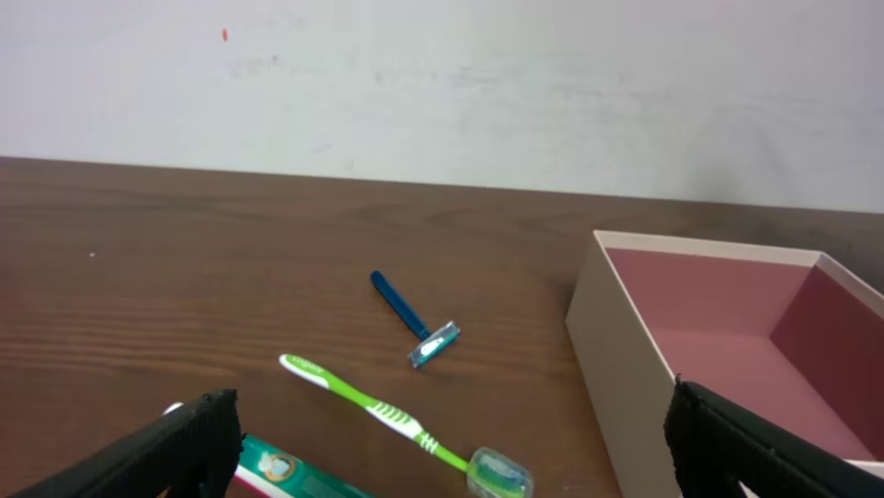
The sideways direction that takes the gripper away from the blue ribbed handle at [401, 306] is right.
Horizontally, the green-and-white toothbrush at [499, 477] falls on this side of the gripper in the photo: right
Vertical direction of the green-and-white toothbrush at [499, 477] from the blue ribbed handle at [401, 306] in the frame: down
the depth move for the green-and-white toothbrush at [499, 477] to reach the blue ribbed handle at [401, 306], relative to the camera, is farther
